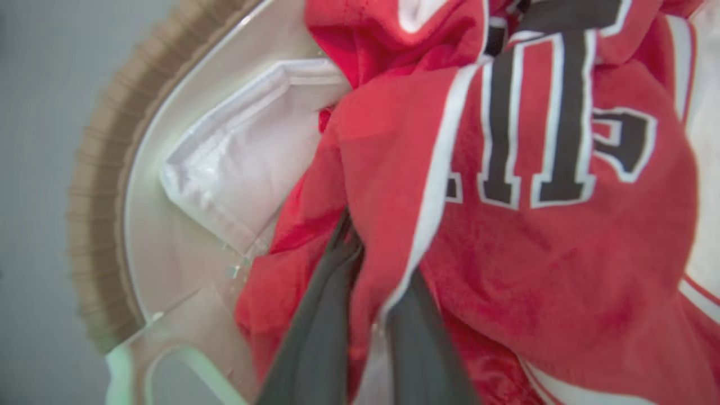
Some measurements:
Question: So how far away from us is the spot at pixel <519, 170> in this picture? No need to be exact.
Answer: 3 inches

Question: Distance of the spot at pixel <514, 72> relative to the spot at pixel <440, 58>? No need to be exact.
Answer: 1 inch

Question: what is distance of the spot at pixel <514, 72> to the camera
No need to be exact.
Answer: 3 inches

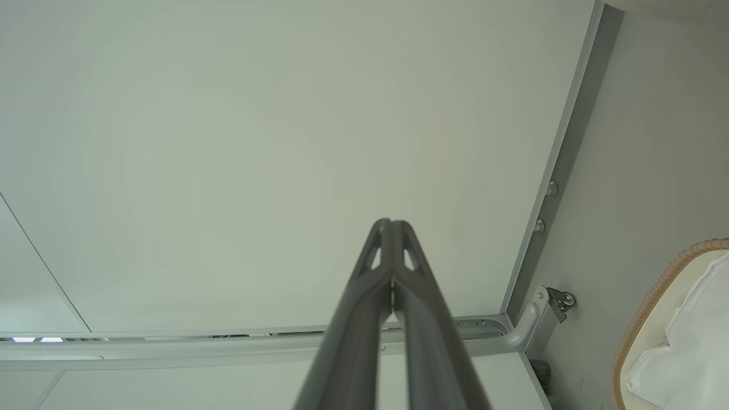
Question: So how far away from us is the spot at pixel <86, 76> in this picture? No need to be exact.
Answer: 21 inches

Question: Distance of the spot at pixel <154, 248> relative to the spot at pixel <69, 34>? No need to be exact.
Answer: 17 inches

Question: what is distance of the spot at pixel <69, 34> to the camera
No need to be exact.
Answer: 20 inches

